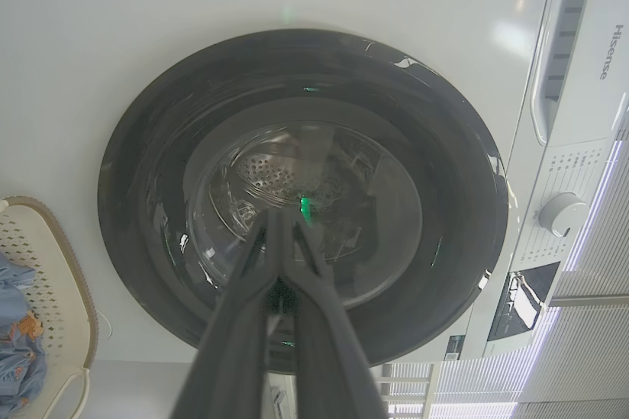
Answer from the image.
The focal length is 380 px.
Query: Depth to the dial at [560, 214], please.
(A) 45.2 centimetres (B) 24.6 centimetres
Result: (A)
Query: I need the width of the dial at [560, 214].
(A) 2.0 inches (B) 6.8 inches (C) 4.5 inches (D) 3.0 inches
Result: (A)
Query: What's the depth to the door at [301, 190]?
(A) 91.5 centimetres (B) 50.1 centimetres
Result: (B)
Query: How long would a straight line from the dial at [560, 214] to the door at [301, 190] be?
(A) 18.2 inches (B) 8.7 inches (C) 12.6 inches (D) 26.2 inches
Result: (C)
